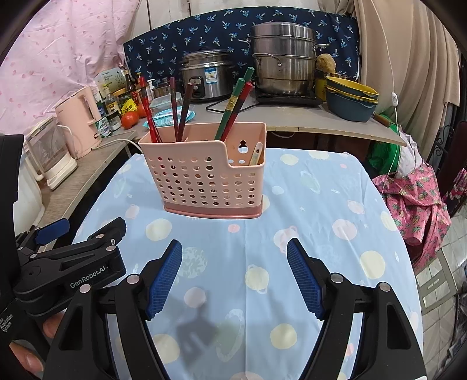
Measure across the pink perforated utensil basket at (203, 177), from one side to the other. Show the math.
Physical span: about 15.9 cm
Opposite edges: (202, 123), (202, 217)
Span in pixels = 217 - 123 = 94 px
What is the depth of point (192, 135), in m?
0.278
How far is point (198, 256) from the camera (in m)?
0.258
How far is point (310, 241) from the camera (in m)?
0.260
